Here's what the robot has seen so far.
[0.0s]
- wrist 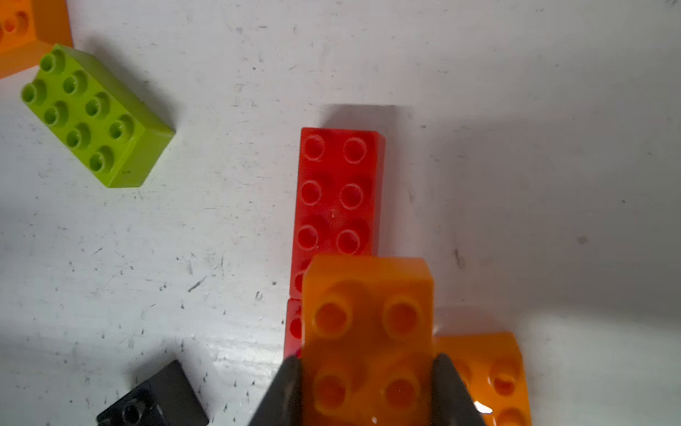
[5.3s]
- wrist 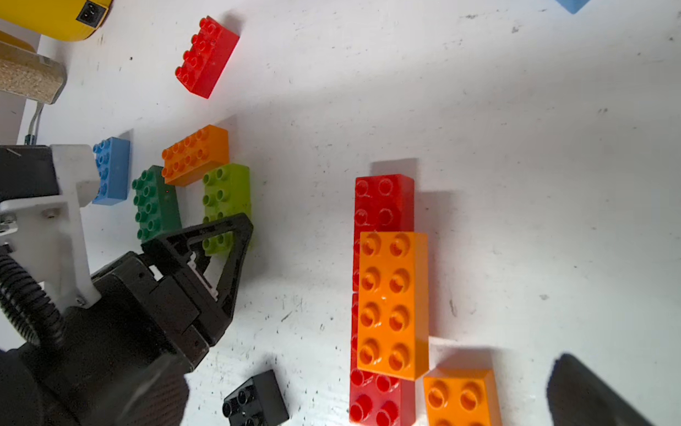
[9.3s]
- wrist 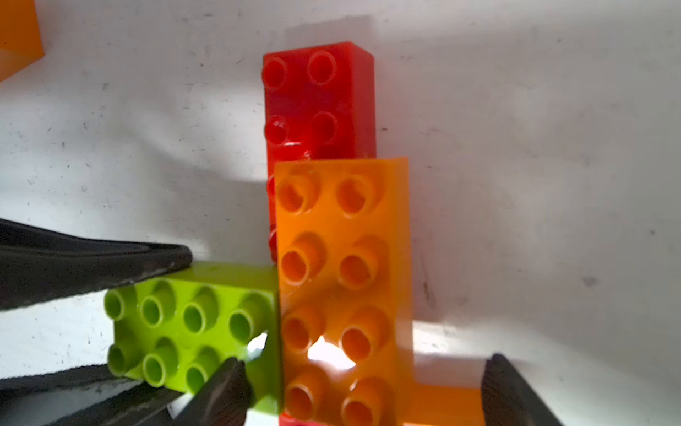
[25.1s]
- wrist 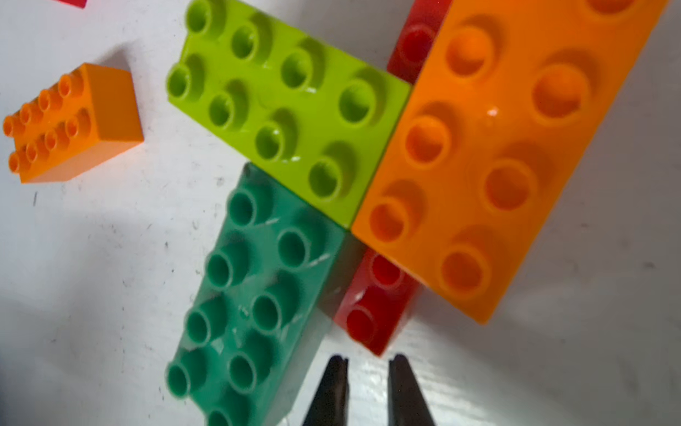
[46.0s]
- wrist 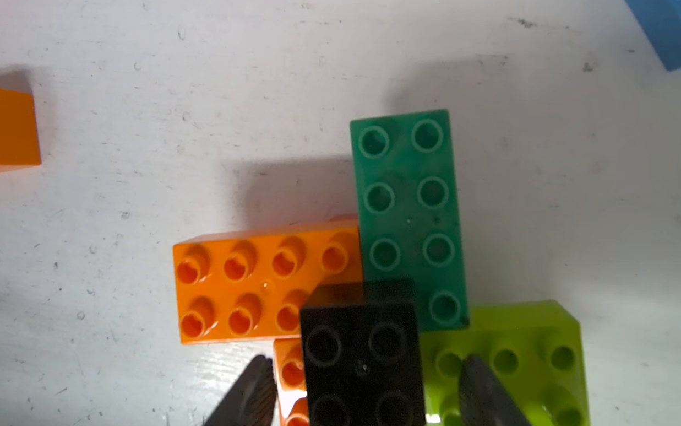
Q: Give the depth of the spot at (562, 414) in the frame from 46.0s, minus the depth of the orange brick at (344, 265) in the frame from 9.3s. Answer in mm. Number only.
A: 21
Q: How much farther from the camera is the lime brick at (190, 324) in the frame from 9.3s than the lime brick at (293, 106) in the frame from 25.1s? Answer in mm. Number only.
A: 30
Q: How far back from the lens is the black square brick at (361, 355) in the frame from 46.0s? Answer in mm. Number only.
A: 101
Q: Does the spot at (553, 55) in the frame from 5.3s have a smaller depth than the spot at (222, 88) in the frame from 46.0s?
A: no
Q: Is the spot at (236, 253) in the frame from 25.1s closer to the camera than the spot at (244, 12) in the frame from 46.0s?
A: yes
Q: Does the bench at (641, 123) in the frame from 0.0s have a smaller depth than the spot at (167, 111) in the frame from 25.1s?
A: yes
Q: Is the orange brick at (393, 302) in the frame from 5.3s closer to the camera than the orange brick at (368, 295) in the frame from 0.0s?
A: no
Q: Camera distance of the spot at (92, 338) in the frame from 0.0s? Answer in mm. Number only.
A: 204
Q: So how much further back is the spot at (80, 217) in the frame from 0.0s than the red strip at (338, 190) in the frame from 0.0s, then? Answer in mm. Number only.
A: 57
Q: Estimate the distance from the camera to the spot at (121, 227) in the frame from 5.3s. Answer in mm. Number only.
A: 417
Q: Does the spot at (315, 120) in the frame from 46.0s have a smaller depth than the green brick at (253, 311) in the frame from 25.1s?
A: no
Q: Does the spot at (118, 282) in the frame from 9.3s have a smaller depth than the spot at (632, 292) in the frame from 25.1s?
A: no
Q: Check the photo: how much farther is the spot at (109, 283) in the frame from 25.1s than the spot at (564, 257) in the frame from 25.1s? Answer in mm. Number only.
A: 96
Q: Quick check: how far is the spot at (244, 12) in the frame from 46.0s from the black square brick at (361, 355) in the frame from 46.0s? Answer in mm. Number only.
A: 136
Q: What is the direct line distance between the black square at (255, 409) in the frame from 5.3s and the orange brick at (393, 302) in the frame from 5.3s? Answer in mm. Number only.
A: 131
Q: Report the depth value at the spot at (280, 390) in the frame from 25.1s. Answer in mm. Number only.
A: 100
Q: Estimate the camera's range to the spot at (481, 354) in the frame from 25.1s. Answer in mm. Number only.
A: 109
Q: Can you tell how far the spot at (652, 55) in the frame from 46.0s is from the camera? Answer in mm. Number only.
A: 130
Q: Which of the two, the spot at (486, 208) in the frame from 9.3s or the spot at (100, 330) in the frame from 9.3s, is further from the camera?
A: spot at (100, 330) in the frame from 9.3s
